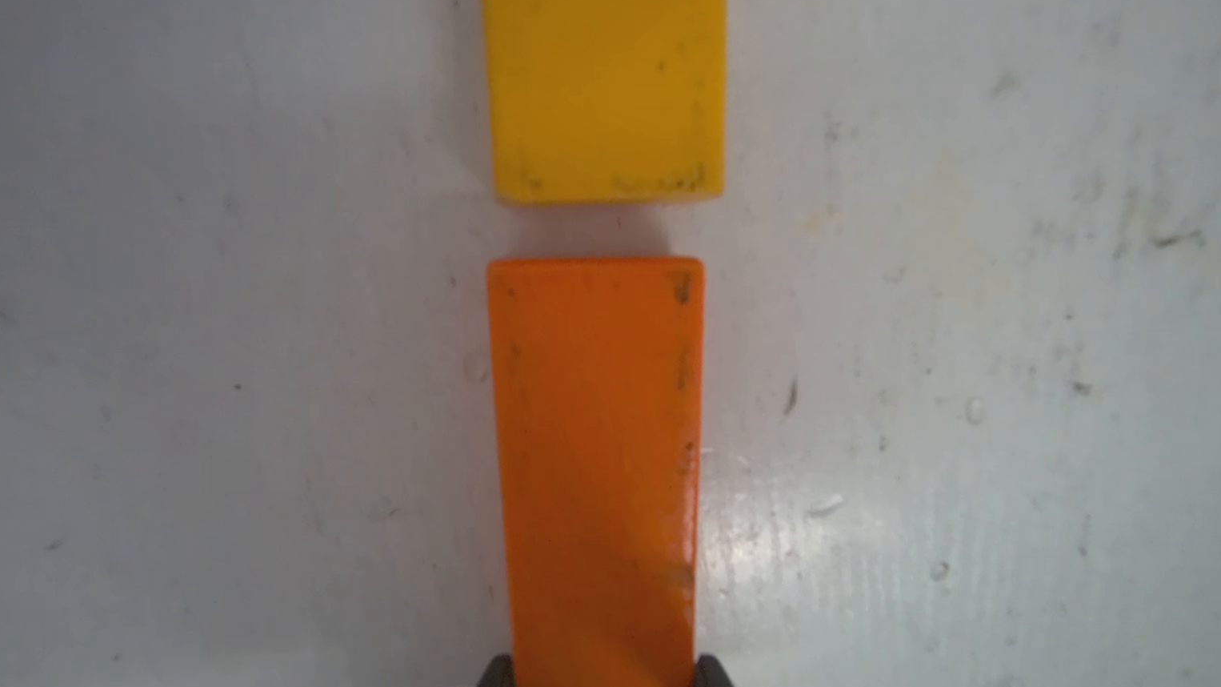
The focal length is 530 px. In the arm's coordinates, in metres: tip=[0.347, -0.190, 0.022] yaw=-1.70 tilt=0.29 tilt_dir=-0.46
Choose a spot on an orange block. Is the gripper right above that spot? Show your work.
Orange block: at (600, 476)
Where the gripper would land: (574, 667)
Offset right in the image ≈ 0.003 m
Offset up in the image ≈ 0.040 m
Image right, in the arm's axes = (cos(yaw), sin(yaw)) = (cos(-1.70), sin(-1.70)) = (-0.129, -0.992)
Image up, in the arm's axes = (-sin(yaw), cos(yaw)) = (0.992, -0.129)
Move = offset right × image right + offset up × image up = 0.003 × (-0.129, -0.992) + 0.040 × (0.992, -0.129) = (0.039, -0.008) m
Target = tip + move = (0.347, -0.190) + (0.039, -0.008) = (0.386, -0.198) m
Length of the move = √(0.039² + (-0.008)²) = 0.040 m
Lined up (within 0.02 m)? 0.040 ≥ 0.02, so no
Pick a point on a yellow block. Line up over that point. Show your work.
Yellow block: at (604, 20)
Where the gripper would land: (574, 667)
Offset right in the image ≈ 0.003 m
Offset up in the image ≈ 0.092 m
Image right, in the arm's axes = (cos(yaw), sin(yaw)) = (cos(-1.70), sin(-1.70)) = (-0.129, -0.992)
Image up, in the arm's axes = (-sin(yaw), cos(yaw)) = (0.992, -0.129)
Move = offset right × image right + offset up × image up = 0.003 × (-0.129, -0.992) + 0.092 × (0.992, -0.129) = (0.091, -0.015) m
Target = tip + move = (0.347, -0.190) + (0.091, -0.015) = (0.438, -0.205) m
Length of the move = √(0.091² + (-0.015)²) = 0.092 m
Lined up before the move (within 0.02 m)? 0.092 ≥ 0.02, so no
